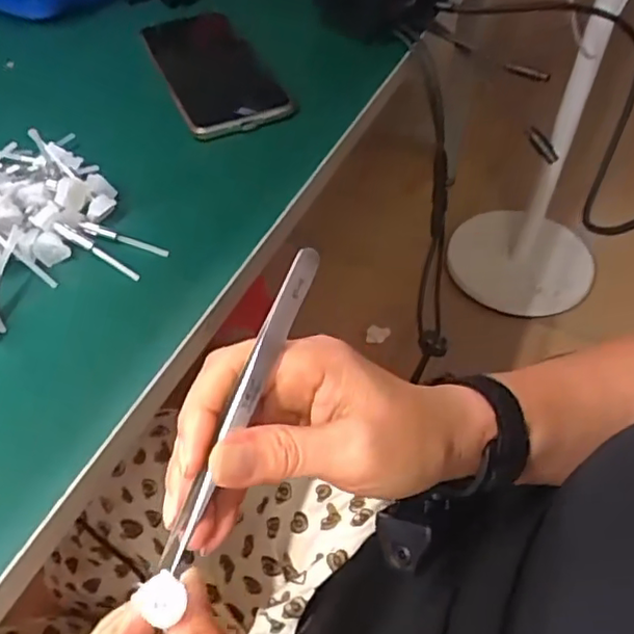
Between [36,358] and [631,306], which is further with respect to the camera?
[631,306]

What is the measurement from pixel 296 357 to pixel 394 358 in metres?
0.968

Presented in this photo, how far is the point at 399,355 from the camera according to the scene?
1208mm

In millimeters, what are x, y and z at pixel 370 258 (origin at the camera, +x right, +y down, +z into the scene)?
(121, -133, 1459)

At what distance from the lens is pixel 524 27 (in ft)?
3.972

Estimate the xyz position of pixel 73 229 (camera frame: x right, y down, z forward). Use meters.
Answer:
(-0.139, -0.050, 0.367)

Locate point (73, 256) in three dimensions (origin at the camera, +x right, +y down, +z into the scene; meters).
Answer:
(-0.140, -0.035, 0.371)

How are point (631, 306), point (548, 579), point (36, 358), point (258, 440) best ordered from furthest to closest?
point (631, 306) → point (36, 358) → point (548, 579) → point (258, 440)

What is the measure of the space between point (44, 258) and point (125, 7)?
11.72 inches

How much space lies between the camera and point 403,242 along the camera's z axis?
146.7cm

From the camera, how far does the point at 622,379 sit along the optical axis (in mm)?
360

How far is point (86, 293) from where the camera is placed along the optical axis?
14.23 inches

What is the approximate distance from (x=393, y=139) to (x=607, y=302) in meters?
0.527

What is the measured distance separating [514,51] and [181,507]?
4.216 ft

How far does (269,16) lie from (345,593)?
18.11 inches

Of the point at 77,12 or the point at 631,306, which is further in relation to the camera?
the point at 631,306

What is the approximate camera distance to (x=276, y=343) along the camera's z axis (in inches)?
9.84

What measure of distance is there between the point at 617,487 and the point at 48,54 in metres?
0.500

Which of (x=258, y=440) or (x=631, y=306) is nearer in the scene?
(x=258, y=440)

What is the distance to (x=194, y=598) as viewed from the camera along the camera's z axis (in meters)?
0.250

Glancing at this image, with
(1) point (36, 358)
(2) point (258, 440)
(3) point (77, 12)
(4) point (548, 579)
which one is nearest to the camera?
(2) point (258, 440)

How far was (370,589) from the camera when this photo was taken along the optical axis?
388mm

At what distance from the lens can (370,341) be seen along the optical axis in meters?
1.199
